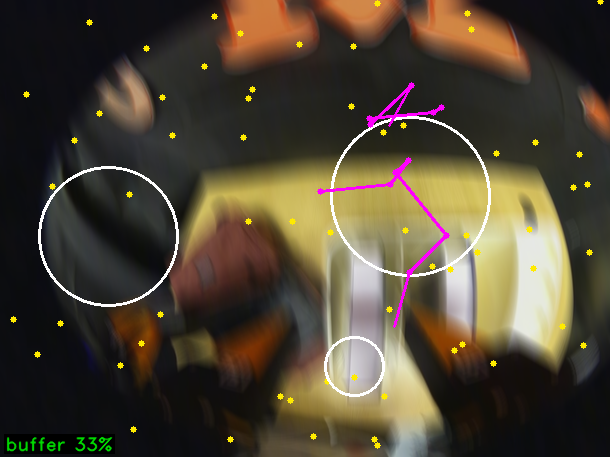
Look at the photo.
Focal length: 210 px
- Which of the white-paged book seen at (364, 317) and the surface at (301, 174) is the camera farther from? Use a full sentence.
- Of the white-paged book seen at (364, 317) and the surface at (301, 174), the one farther from the camera is the surface at (301, 174).
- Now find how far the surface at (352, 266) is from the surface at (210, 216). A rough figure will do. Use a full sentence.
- The distance of the surface at (210, 216) from the surface at (352, 266) is about 571 millimeters.
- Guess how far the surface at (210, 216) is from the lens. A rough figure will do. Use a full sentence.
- The surface at (210, 216) is at a depth of 614 millimeters.
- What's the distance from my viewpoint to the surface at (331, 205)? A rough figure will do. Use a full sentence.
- The estimated depth of the surface at (331, 205) from the camera is 494 millimeters.
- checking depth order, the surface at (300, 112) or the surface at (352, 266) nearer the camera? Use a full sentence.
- The surface at (300, 112) and the surface at (352, 266) differ in depth, and the closer of them is the surface at (352, 266).
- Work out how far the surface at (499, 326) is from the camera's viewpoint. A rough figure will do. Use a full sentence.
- The camera sees the surface at (499, 326) at a depth of 161 millimeters.
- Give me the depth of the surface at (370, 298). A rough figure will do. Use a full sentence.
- In camera coordinates, the surface at (370, 298) has a depth of 155 millimeters.
